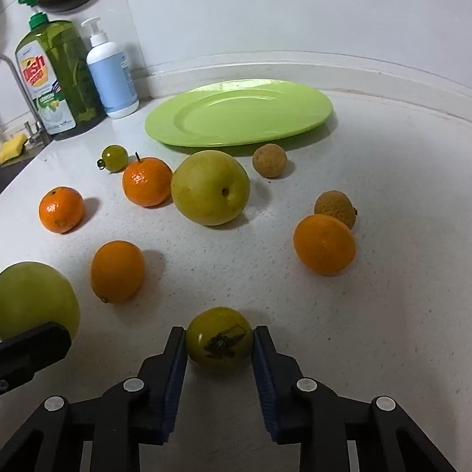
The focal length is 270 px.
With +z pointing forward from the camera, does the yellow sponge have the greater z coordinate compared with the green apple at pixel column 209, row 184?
yes

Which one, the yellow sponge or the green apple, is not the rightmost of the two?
the yellow sponge

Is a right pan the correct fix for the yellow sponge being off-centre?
no

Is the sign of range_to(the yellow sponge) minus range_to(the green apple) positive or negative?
positive

